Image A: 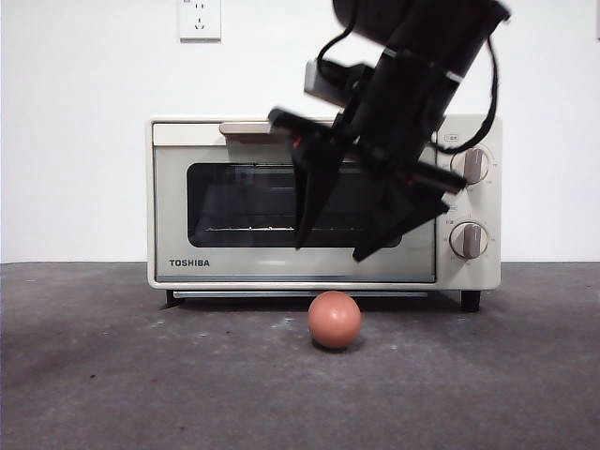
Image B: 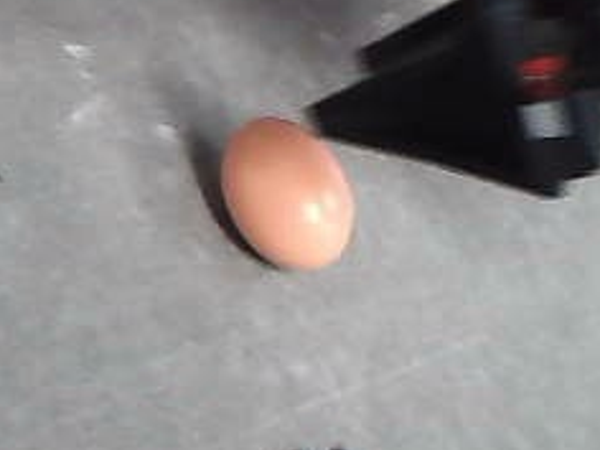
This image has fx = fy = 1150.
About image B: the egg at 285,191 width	0.043m.
